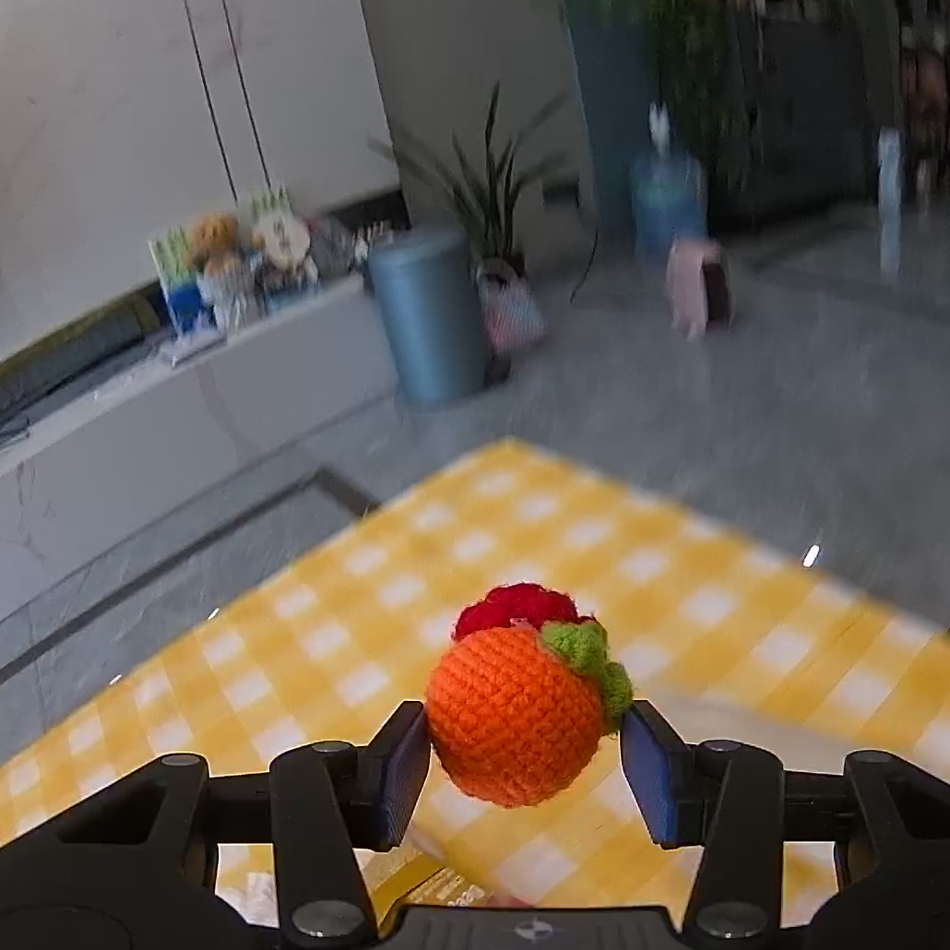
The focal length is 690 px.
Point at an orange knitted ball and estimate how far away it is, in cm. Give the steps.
Location: (516, 722)
Edge pixels: (440, 661), (575, 776)
Size in pixels = √((575 − 440)² + (776 − 661)²) = 177 px
Actual size ≈ 3.6 cm
Depth = focal length × actual size / size in pixels = 690 × 3.6 / 177 = 14.0 cm
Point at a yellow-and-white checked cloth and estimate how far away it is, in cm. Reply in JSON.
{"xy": [311, 656], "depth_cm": 42.5}
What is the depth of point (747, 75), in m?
2.072
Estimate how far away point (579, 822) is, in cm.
30.9
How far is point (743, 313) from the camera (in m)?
1.845
